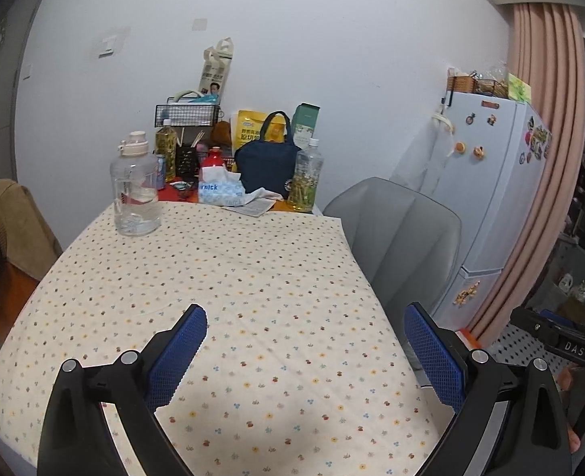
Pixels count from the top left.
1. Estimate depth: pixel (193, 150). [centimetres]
about 87.7 cm
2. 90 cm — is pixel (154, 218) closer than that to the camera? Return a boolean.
true
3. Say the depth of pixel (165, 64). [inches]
about 31.2 in
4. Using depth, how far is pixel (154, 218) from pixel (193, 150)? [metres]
about 0.475 m
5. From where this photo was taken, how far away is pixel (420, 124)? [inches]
about 44.0 in
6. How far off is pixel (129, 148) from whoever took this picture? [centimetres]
about 41.2 cm
